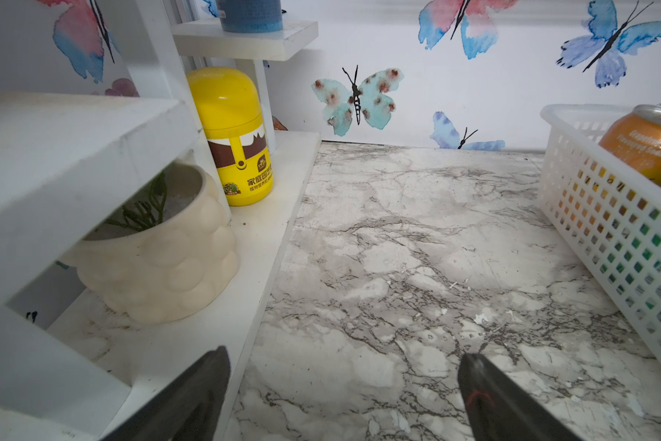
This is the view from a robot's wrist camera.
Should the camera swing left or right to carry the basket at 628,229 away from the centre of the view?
left
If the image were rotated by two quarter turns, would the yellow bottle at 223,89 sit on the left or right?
right
